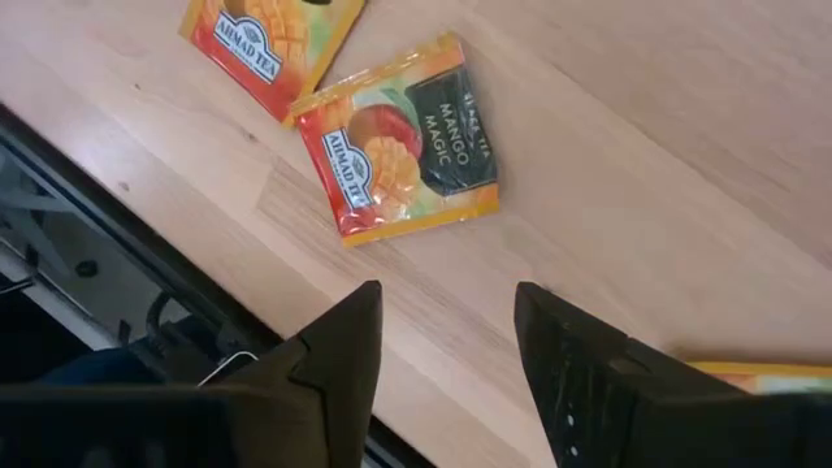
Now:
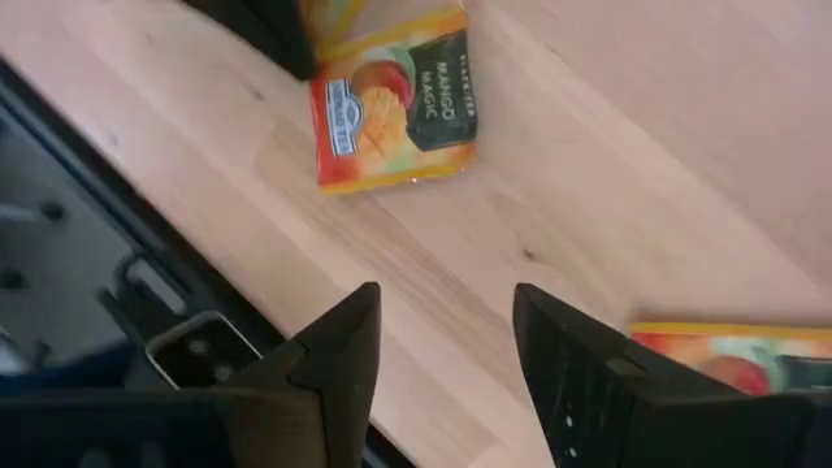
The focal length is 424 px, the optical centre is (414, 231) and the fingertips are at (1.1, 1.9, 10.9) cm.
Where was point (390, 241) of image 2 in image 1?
[409, 282]
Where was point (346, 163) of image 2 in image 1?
[365, 214]
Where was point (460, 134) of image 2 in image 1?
[479, 176]
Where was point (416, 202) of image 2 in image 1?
[437, 245]
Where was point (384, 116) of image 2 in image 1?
[394, 166]
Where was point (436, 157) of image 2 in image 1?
[458, 202]
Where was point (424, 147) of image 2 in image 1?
[444, 193]
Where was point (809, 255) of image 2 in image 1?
out of view
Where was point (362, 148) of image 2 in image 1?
[379, 200]
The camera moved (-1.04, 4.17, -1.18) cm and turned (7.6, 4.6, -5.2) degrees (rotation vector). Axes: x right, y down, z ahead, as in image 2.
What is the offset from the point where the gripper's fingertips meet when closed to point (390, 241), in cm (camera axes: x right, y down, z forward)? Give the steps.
Match in image 1: (409, 282)
Lens distortion: small
Corrected for the turn = (409, 282) rotated by (-7.6, -4.6, 5.2) degrees = (367, 338)
Parallax in y = 338 - 241 = 97 px
Pixels from centre = 338 - 231 = 107 px
Depth = (focal length * move down - pixels from centre * move ahead) / parallax = (424 * 4.17 - 107 * (-1.18)) / 97 = (1768.08 - (-126.26)) / 97 = 1894.34 / 97 = 19.5 cm
Right of the camera = (x - centre x) * depth / focal length = (390 - 414) * 19.5 / 424 = -1.1 cm
Down from the camera = (y - centre y) * depth / focal length = (241 - 231) * 19.5 / 424 = 0.5 cm
Offset = (right, down, depth) - fingertips = (-1.1, 0.5, 19.5) - (1.1, 1.9, 10.9) = (-2.2, -1.4, 8.6) cm
Between the fingers? no
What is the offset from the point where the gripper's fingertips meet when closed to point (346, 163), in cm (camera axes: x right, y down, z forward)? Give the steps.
Match in image 1: (365, 214)
Lens distortion: small
Corrected for the turn = (365, 214) rotated by (-7.6, -4.6, 5.2) degrees = (329, 264)
Parallax in y = 264 - 163 = 101 px
Pixels from centre = 264 - 231 = 33 px
Depth = (focal length * move down - pixels from centre * move ahead) / parallax = (424 * 4.17 - 33 * (-1.18)) / 101 = (1768.08 - (-38.94)) / 101 = 1807.02 / 101 = 17.9 cm
Right of the camera = (x - centre x) * depth / focal length = (346 - 414) * 17.9 / 424 = -2.9 cm
Down from the camera = (y - centre y) * depth / focal length = (163 - 231) * 17.9 / 424 = -2.9 cm
Offset = (right, down, depth) - fingertips = (-2.9, -2.9, 17.9) - (1.1, 1.9, 10.9) = (-4.0, -4.8, 7.0) cm
Between the fingers? no
